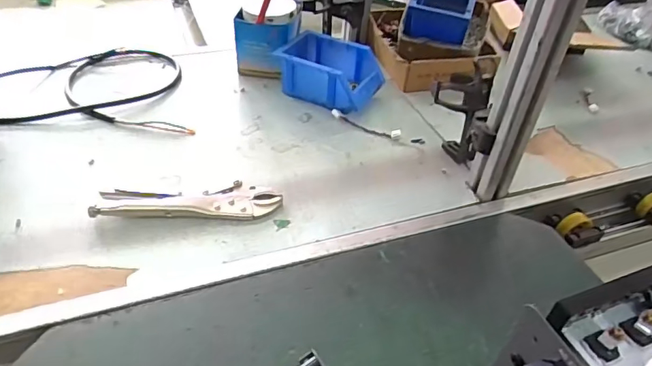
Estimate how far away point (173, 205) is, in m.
0.578
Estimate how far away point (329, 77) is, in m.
0.754
